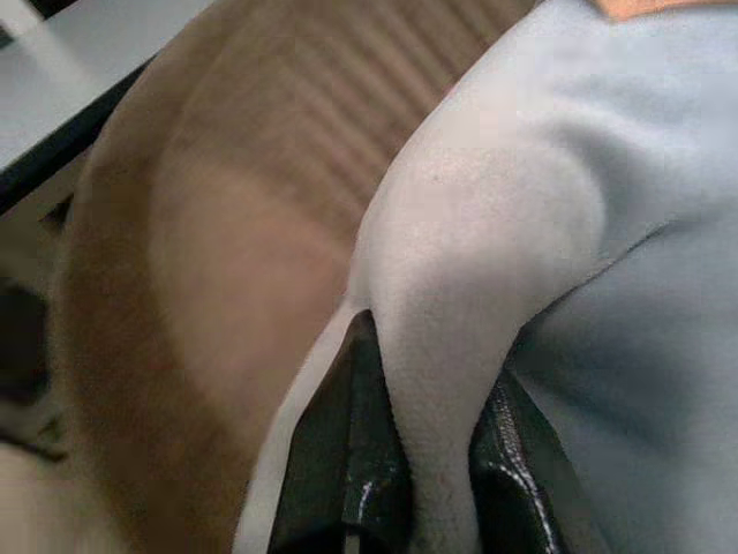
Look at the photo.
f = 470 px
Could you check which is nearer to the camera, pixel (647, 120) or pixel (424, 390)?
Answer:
pixel (424, 390)
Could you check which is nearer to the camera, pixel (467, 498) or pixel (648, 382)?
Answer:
pixel (467, 498)
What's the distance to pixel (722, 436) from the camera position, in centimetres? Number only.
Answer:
8.2
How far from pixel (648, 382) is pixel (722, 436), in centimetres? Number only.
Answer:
1.5
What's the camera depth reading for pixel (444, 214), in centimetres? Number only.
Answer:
7.7
